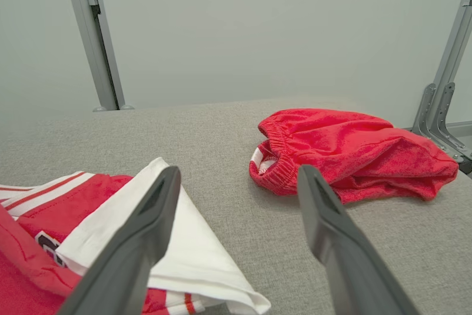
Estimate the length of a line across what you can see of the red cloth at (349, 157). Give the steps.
Real span ≈ 18.3 cm
Endpoints: (258, 146), (457, 171)
Span in pixels = √((457 - 258)² + (171 - 146)²) = 201 px
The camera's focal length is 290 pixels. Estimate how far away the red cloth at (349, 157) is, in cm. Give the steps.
Depth = focal length × real span / span in pixels = 290 × 18.3 / 201 = 26.4 cm
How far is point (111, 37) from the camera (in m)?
0.700
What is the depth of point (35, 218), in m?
0.200
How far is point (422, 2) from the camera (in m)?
0.788
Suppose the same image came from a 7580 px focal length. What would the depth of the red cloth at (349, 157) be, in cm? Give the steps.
Depth = focal length × real span / span in pixels = 7580 × 18.3 / 201 = 690.1 cm
